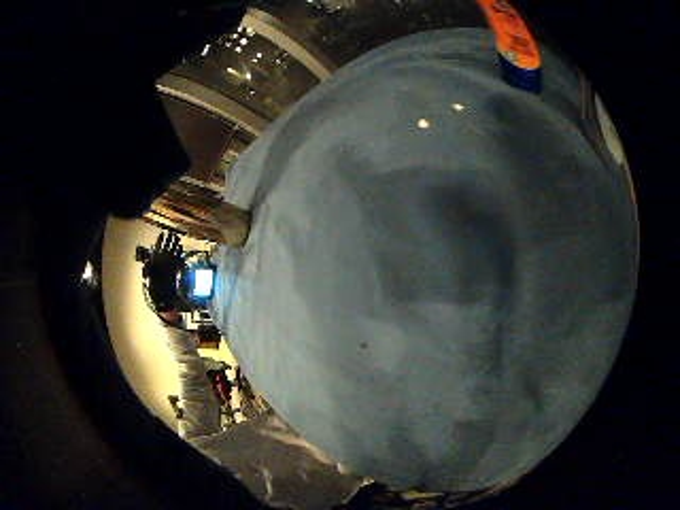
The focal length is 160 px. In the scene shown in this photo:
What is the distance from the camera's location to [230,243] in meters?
0.32
